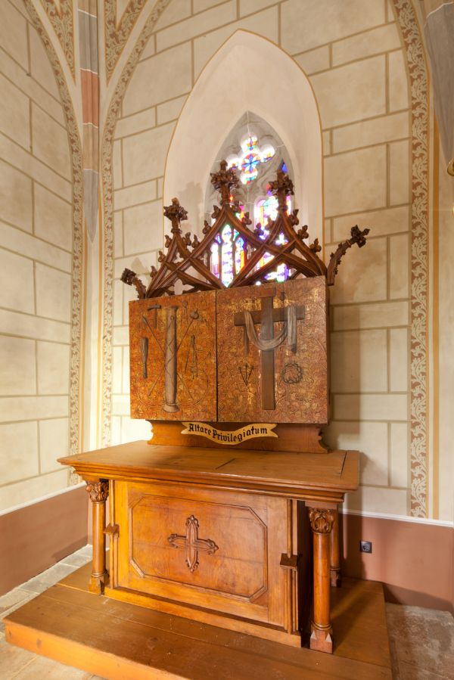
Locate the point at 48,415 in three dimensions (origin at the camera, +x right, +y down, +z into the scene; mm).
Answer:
(-1463, 621, 3002)

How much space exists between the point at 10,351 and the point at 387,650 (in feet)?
9.38

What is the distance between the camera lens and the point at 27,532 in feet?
8.85

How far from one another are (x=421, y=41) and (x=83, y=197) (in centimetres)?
289

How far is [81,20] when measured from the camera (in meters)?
3.35

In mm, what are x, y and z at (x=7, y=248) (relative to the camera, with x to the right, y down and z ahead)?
(-1619, -677, 2703)

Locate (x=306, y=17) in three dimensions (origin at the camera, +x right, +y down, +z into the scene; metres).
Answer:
(0.60, -2.43, 2.75)

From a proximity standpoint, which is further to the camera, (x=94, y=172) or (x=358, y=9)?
(x=94, y=172)

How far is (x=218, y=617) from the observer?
6.01ft

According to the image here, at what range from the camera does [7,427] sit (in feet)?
8.69

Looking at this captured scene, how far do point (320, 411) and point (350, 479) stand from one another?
0.49 meters

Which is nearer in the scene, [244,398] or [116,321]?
[244,398]

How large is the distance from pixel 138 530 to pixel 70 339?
5.98 feet

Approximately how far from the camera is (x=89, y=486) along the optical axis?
2.16 metres

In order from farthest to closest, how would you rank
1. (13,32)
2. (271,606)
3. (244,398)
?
(13,32) > (244,398) > (271,606)

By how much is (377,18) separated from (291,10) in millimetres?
682

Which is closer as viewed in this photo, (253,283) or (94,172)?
(253,283)

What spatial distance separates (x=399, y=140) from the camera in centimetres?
246

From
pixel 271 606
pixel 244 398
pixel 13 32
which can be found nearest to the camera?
pixel 271 606

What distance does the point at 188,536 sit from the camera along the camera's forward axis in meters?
1.95

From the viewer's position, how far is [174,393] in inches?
95.7

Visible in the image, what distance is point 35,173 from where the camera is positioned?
295cm

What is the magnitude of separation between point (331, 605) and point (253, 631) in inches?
20.7
